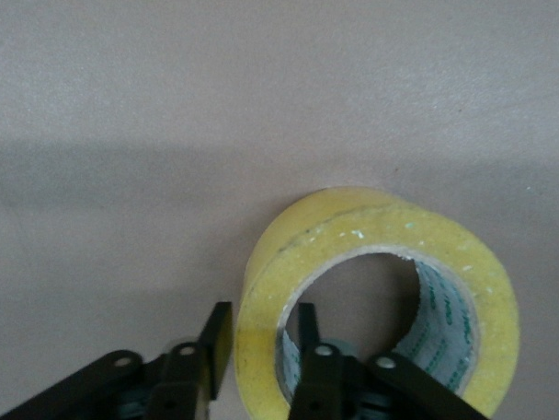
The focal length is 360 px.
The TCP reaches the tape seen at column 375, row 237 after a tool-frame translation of 4.2 cm to the right, 5.3 cm up and 3.4 cm back.
